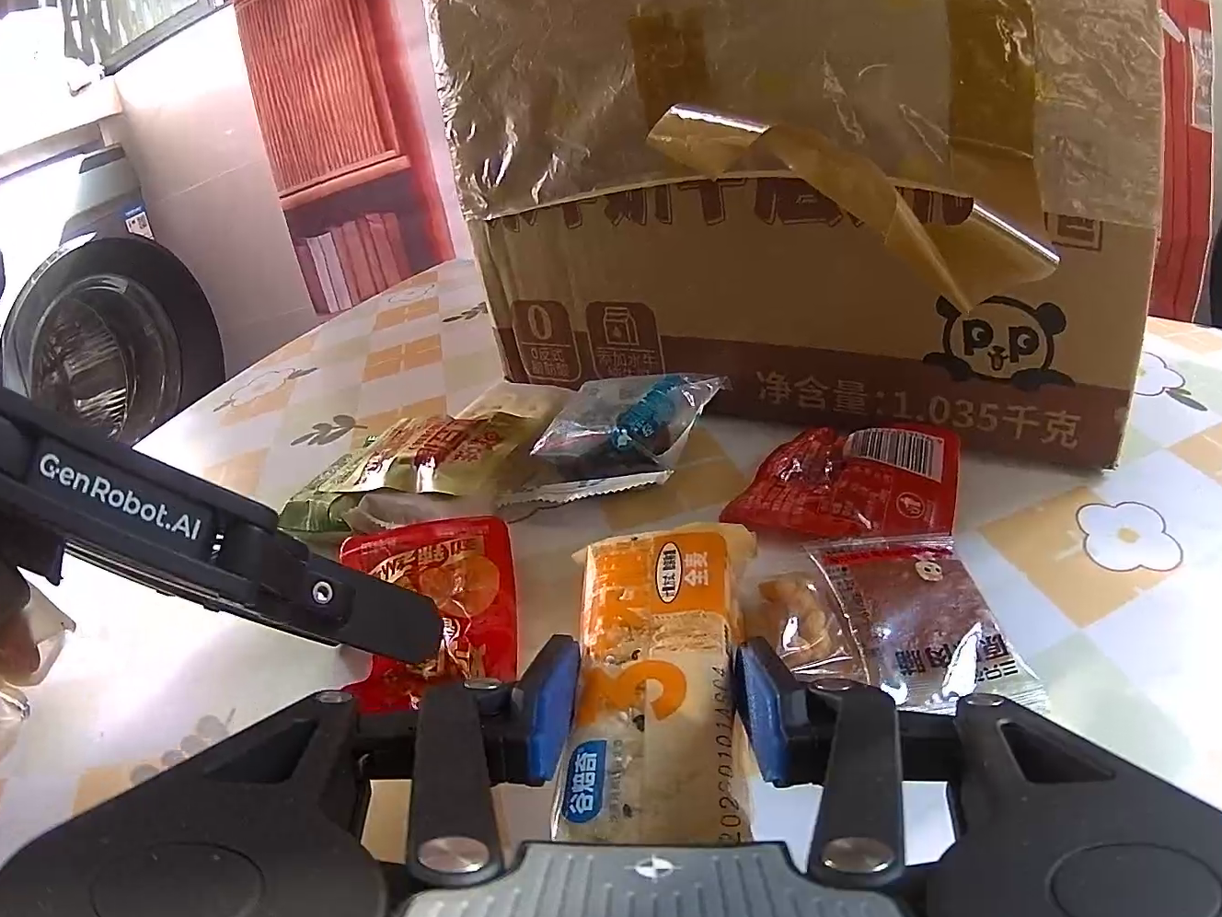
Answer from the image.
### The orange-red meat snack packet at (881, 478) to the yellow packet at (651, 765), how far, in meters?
About 0.144 meters apart.

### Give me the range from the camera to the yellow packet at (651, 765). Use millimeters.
The depth is 115 millimeters.

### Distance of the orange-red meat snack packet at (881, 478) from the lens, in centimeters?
It's 22.4 centimeters away.

